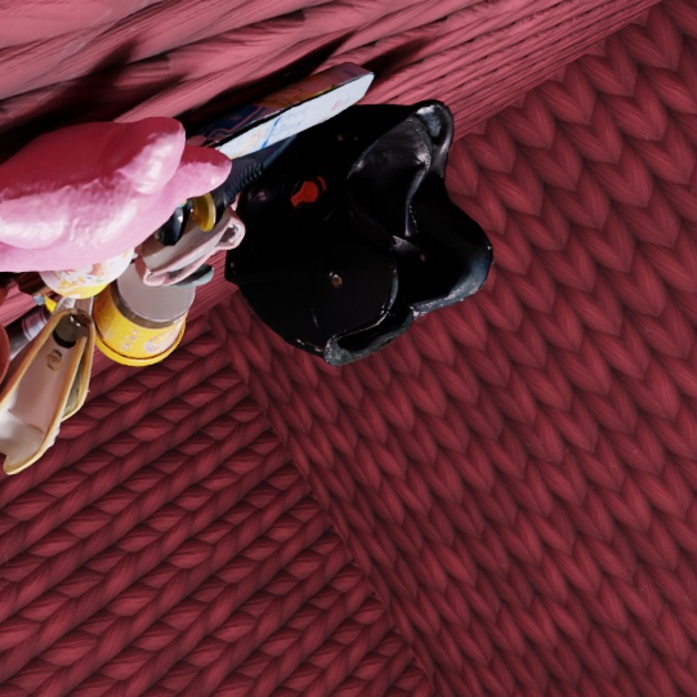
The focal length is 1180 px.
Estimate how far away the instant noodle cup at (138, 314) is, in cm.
136.5
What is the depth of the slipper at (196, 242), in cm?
109.5
